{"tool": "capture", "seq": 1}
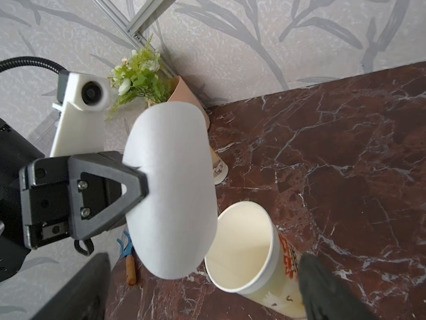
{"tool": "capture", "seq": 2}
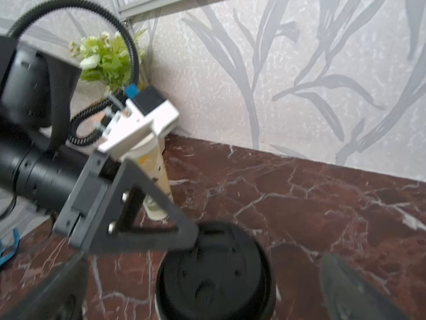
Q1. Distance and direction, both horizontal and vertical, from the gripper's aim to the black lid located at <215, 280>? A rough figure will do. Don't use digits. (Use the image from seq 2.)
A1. Right by one centimetre; down by seven centimetres.

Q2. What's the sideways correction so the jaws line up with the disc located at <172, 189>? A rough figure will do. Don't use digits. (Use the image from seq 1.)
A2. Left by two centimetres.

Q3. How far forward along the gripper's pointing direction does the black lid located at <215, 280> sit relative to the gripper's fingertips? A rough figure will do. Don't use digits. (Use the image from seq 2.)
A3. Four centimetres.

